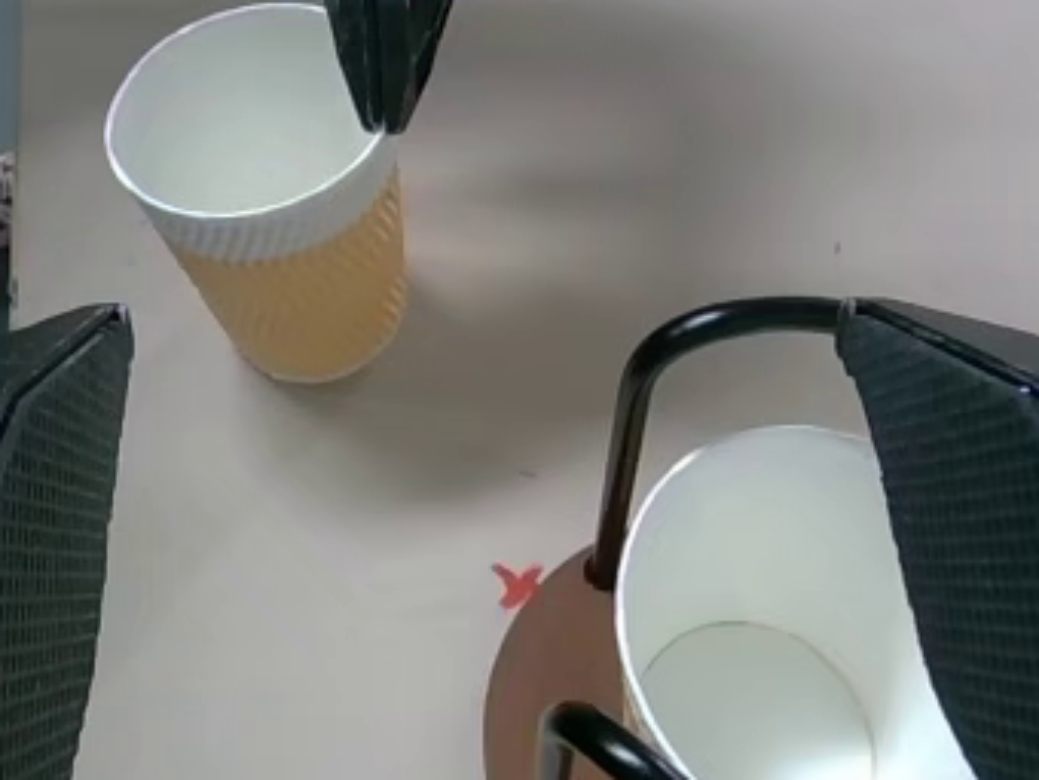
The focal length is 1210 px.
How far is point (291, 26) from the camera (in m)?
0.313
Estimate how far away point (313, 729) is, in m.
0.291
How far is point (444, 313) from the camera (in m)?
0.353
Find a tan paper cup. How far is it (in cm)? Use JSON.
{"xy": [239, 148], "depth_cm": 32.5}
